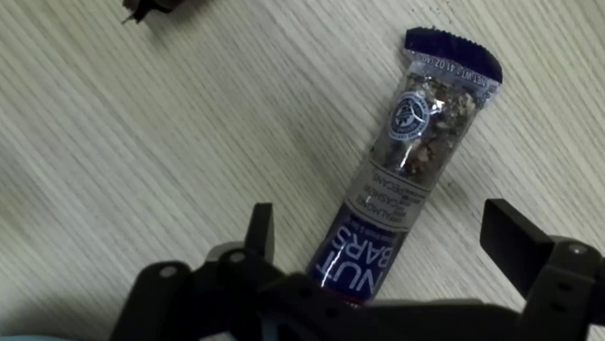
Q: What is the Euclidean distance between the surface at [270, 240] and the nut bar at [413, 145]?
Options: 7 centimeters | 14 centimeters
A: 7 centimeters
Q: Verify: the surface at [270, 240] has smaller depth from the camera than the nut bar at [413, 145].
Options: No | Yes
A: Yes
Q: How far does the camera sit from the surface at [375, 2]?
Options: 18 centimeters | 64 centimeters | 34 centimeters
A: 18 centimeters
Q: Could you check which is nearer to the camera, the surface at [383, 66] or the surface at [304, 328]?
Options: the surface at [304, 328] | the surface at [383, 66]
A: the surface at [304, 328]
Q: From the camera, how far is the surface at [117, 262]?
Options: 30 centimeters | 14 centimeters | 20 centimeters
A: 20 centimeters
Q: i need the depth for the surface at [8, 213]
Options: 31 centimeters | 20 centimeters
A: 20 centimeters
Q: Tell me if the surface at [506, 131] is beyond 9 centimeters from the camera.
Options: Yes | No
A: Yes
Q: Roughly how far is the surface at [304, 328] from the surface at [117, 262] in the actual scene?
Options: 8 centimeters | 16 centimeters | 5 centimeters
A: 16 centimeters
